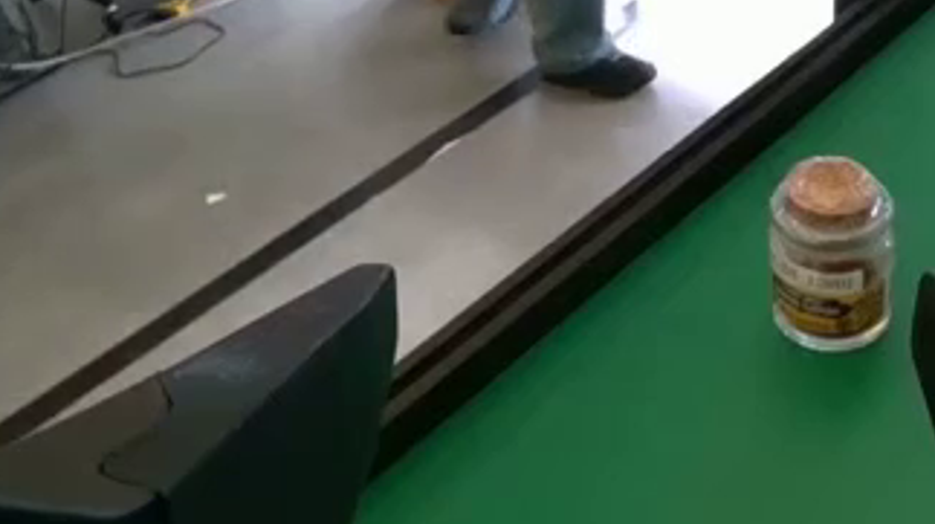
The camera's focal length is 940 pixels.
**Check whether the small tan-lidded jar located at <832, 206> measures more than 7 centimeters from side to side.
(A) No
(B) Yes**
A

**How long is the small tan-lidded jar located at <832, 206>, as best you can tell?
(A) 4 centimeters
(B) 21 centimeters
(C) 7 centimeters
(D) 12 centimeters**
C

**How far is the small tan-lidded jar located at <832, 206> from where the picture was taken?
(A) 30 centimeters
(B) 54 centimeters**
A

